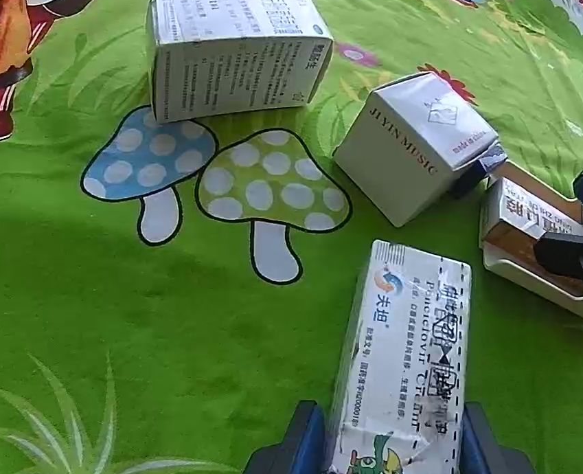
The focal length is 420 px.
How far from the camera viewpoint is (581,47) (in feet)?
1.284

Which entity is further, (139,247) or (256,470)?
(139,247)

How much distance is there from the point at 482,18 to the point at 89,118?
327 millimetres

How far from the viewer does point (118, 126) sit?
6.20 inches

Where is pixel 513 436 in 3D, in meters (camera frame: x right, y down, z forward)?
(0.083, 0.076, 0.132)

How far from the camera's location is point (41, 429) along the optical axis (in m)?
0.100

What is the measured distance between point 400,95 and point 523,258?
8.9 cm

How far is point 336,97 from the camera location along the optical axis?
0.640ft

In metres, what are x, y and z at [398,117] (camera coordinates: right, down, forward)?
(0.034, -0.041, 0.137)

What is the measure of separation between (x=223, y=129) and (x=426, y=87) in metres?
0.081

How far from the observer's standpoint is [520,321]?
0.159 meters

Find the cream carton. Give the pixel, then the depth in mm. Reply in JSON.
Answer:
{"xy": [404, 369], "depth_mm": 106}

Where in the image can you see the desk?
(16, 307)

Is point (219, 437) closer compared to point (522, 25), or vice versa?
point (219, 437)

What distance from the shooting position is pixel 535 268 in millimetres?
163

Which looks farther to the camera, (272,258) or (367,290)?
(272,258)

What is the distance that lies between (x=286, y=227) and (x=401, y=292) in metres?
0.051

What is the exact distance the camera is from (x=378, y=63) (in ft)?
0.726

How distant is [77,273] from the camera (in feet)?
0.410
